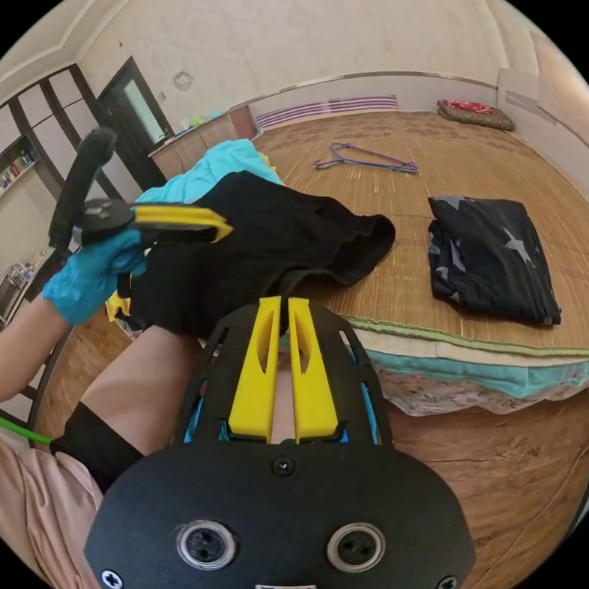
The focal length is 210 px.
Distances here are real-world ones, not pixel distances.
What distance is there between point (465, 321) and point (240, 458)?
0.345 meters

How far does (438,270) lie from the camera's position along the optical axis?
29.3 centimetres

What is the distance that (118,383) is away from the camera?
0.935 ft

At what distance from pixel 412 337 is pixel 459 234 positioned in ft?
0.668

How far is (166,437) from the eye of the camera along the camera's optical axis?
281 mm

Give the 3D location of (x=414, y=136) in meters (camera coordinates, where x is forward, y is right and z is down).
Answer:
(0.826, 0.649, -0.830)

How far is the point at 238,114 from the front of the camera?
155.5 cm

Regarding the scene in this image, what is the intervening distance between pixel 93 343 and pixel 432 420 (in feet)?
8.903

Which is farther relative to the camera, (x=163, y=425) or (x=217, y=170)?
(x=217, y=170)

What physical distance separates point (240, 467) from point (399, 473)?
0.142 ft

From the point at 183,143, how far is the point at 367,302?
246.0 cm

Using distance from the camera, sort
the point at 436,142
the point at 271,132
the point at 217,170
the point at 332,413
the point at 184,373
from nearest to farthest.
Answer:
the point at 332,413, the point at 184,373, the point at 217,170, the point at 436,142, the point at 271,132

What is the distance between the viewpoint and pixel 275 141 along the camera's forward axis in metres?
1.358

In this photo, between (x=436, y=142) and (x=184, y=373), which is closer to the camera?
(x=184, y=373)

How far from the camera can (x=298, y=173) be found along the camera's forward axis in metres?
0.738

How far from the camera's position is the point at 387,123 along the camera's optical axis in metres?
1.103

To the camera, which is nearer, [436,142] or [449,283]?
[449,283]

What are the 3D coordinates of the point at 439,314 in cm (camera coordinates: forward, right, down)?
(27.4, 21.9, 2.8)

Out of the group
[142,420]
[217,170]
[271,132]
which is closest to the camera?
[142,420]

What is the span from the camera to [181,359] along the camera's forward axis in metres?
0.398

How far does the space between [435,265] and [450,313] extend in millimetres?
88

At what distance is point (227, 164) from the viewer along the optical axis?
605 millimetres

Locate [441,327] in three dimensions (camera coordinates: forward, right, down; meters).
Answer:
(0.263, 0.214, 0.046)
